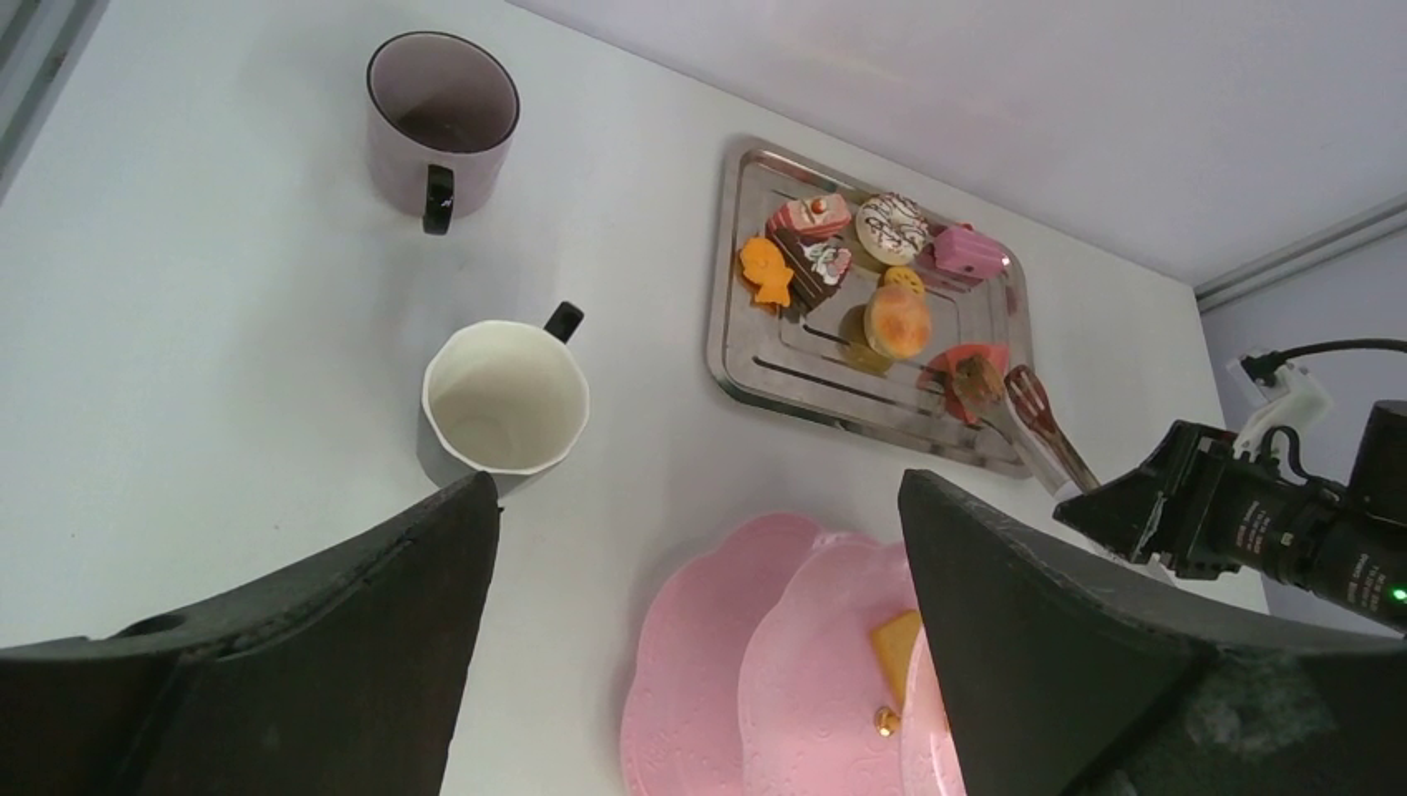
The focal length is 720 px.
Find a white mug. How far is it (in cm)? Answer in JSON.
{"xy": [505, 397], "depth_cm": 43.5}
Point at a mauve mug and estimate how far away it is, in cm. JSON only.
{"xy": [442, 90], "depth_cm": 47.9}
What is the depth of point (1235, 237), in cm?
82.7
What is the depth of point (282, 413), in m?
0.41
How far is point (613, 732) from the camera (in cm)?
43.5
